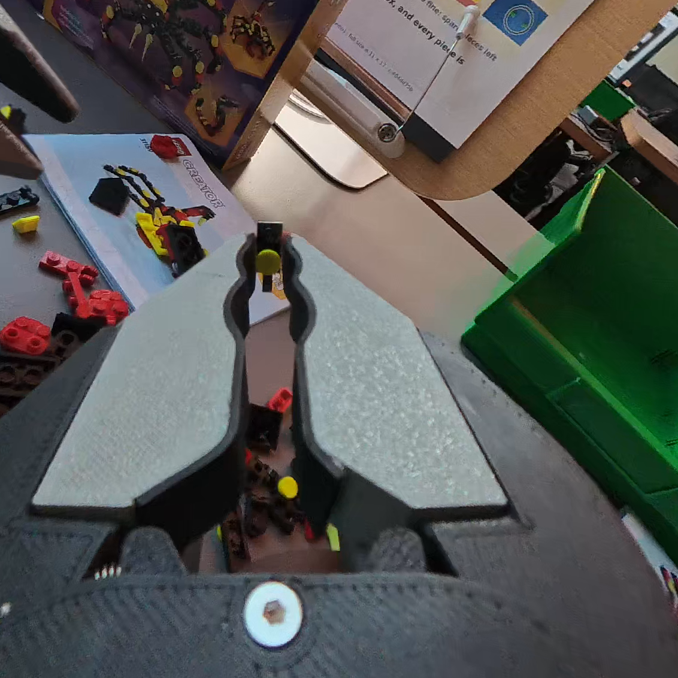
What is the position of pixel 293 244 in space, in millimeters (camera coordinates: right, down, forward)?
(-13, -25, 123)

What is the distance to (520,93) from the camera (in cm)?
30.9

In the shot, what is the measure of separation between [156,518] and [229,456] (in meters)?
0.013

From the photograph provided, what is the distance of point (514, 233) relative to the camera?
21.67 inches

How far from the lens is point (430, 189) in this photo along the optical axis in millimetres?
325

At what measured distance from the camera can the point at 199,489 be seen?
0.228 ft

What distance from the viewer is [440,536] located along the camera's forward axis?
0.067 metres

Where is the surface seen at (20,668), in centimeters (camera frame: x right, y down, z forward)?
(-3.1, 3.1, 4.6)

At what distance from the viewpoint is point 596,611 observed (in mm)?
63

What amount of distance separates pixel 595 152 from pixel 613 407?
143.3cm

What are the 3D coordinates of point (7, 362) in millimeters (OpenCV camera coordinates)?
(-116, 8, 154)

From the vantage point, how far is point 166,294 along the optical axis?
101 millimetres

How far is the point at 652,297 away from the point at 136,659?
1.924ft

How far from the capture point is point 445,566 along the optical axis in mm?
65

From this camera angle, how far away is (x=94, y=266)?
0.201 meters
